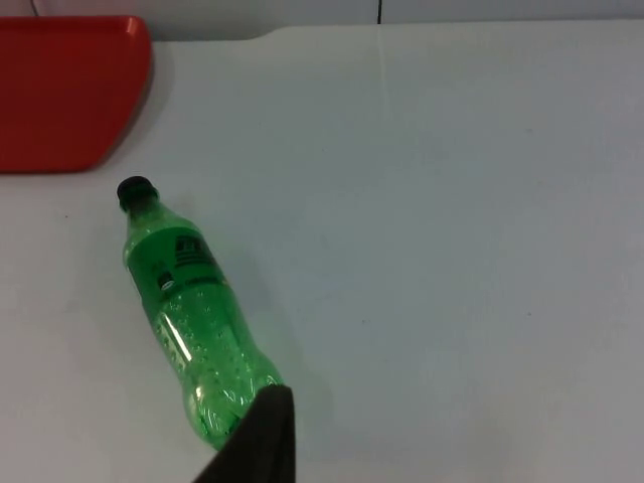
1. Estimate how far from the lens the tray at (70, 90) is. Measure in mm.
640 millimetres.
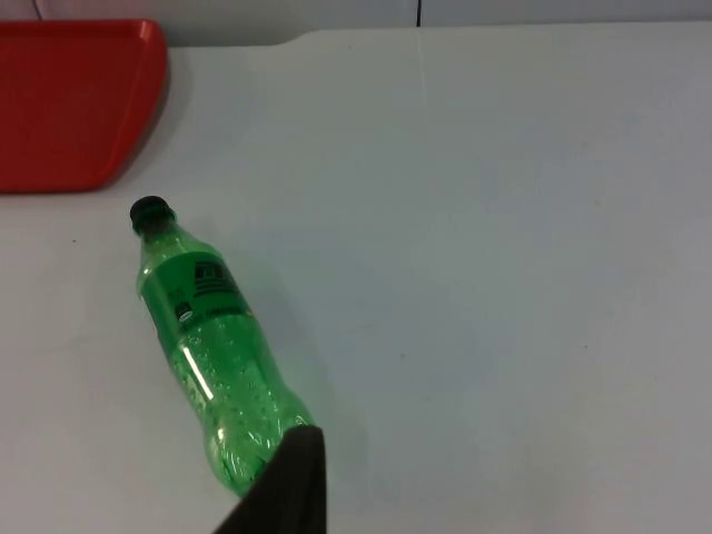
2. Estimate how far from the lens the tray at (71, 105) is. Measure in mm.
636 millimetres.
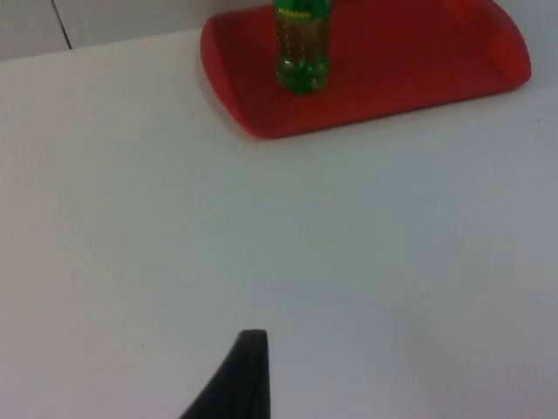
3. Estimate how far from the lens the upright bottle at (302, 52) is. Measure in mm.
589 millimetres.
